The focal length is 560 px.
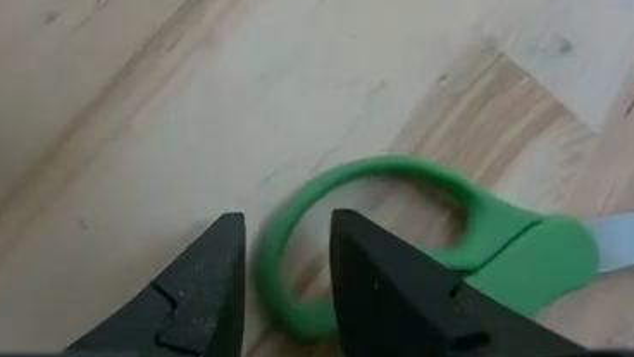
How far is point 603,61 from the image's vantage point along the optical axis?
0.513 ft

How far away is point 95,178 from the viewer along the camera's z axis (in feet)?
0.333

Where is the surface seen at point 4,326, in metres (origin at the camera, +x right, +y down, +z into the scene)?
(-0.054, 0.026, 0.092)

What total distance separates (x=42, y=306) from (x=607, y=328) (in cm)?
12.3

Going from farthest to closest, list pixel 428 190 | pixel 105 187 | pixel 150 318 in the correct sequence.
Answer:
pixel 428 190
pixel 105 187
pixel 150 318

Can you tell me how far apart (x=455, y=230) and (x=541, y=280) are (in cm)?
2.2

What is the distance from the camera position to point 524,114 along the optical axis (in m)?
0.143

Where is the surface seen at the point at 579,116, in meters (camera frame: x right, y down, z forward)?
(0.065, -0.016, 0.149)

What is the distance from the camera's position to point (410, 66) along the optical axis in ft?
0.437

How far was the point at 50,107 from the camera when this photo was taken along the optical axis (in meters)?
0.100

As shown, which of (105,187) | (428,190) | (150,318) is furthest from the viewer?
(428,190)

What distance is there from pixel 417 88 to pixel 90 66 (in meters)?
0.073

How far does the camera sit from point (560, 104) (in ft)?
0.485

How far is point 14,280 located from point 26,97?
0.034 m

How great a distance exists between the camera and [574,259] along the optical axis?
13.6 cm

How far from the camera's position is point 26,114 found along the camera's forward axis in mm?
98

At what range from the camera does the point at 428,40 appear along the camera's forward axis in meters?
0.136

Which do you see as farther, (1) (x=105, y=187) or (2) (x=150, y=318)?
(1) (x=105, y=187)

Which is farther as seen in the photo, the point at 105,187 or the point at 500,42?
the point at 500,42

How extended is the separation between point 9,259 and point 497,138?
0.357ft

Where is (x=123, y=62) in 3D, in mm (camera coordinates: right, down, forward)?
(-39, -23, 107)
